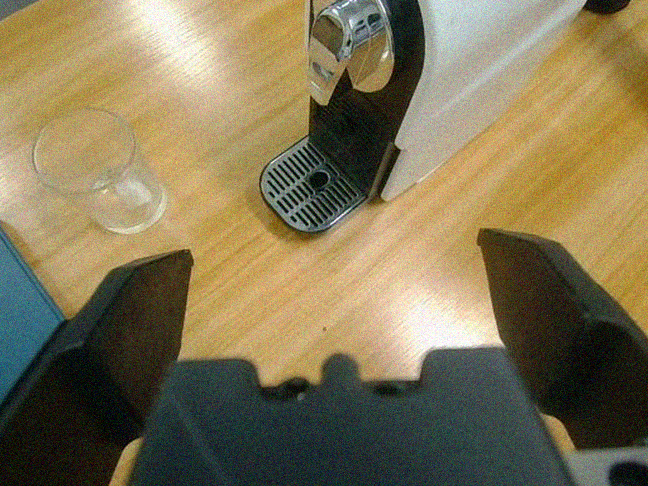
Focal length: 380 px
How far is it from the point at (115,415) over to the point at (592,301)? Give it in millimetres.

Around 103 millimeters.

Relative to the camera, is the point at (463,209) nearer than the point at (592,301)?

no

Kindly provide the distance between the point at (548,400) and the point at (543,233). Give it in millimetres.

roughly 351 millimeters

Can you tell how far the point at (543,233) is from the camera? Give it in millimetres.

Maybe 384 millimeters.

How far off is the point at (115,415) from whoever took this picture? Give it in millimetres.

79 millimeters from the camera.

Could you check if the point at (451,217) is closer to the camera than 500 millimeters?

yes

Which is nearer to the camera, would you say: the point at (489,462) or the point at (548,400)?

Closer: the point at (489,462)

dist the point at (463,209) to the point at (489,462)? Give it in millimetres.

It's about 372 millimeters.

